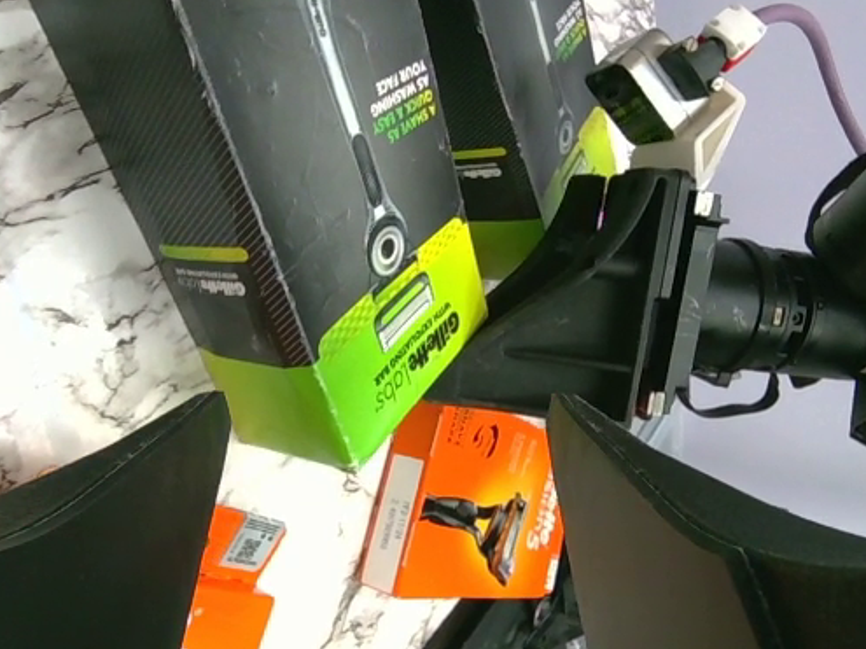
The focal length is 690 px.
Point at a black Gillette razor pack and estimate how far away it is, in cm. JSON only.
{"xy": [238, 37], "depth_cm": 16.6}
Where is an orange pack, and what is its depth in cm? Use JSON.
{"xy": [467, 525], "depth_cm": 35.1}
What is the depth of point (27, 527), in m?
0.078
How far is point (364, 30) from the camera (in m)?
0.203
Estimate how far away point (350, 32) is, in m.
0.198
